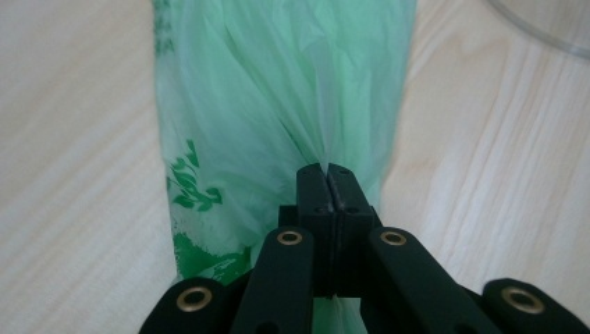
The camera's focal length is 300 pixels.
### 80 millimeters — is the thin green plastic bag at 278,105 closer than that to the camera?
Nope.

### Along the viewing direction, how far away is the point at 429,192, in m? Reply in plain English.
The point at 429,192 lies at roughly 0.122 meters from the camera.

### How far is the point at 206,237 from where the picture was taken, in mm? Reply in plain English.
The camera sees the point at 206,237 at a depth of 103 millimeters.

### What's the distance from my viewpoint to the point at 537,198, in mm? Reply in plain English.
The point at 537,198 lies at roughly 119 millimeters from the camera.

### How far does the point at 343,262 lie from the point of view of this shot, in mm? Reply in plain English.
Looking through the camera, the point at 343,262 is about 79 millimeters away.

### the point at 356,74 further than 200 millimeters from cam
Nope.

